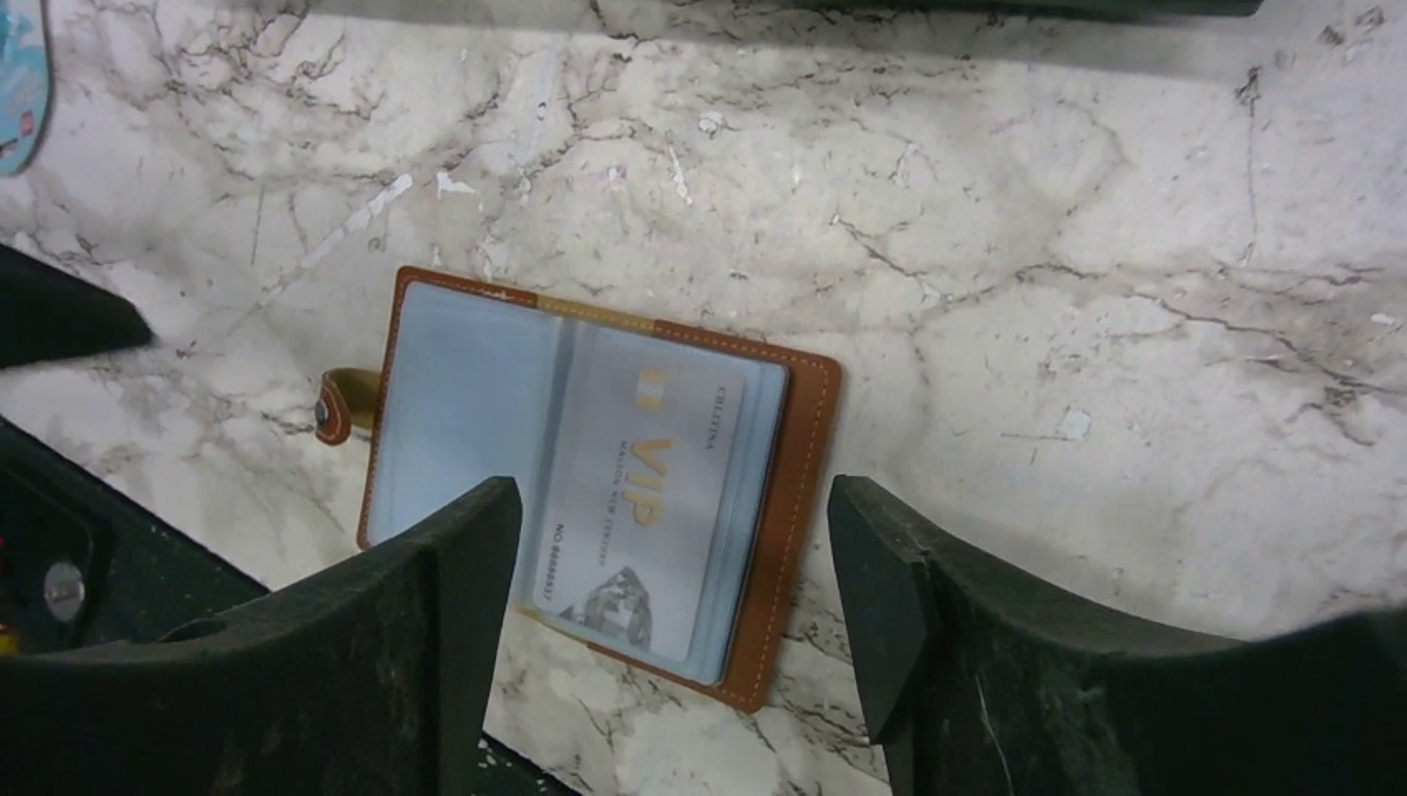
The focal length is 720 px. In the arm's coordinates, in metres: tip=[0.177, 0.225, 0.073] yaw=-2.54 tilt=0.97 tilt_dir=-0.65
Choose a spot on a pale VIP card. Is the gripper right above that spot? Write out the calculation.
Pale VIP card: pixel (652, 402)
Going straight down, the gripper lands at: (761, 474)
Gap right in the picture ~ -0.032 m
Gap up in the picture ~ 0.019 m
Picture right, in the arm's axes = (cos(yaw), sin(yaw)) = (cos(-2.54), sin(-2.54)) = (-0.824, -0.566)
Picture up, in the arm's axes = (-sin(yaw), cos(yaw)) = (0.566, -0.824)
Move = gap right * picture right + gap up * picture up = -0.032 * (-0.824, -0.566) + 0.019 * (0.566, -0.824) = (0.037, 0.002) m
Target = tip + move = (0.177, 0.225) + (0.037, 0.002) = (0.214, 0.227) m
Distance to move = sqrt(0.037**2 + 0.002**2) = 0.037 m
Lined up (within 0.02 m)? 0.037 >= 0.02, so no
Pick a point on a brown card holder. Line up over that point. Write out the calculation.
Brown card holder: pixel (354, 397)
Going straight down, the gripper lands at: (761, 474)
Gap right in the picture ~ -0.148 m
Gap up in the picture ~ 0.024 m
Picture right, in the arm's axes = (cos(yaw), sin(yaw)) = (cos(-2.54), sin(-2.54)) = (-0.824, -0.566)
Picture up, in the arm's axes = (-sin(yaw), cos(yaw)) = (0.566, -0.824)
Move = gap right * picture right + gap up * picture up = -0.148 * (-0.824, -0.566) + 0.024 * (0.566, -0.824) = (0.136, 0.064) m
Target = tip + move = (0.177, 0.225) + (0.136, 0.064) = (0.313, 0.289) m
Distance to move = sqrt(0.136**2 + 0.064**2) = 0.150 m
Lined up to begin with (within 0.02 m)? 0.150 >= 0.02, so no
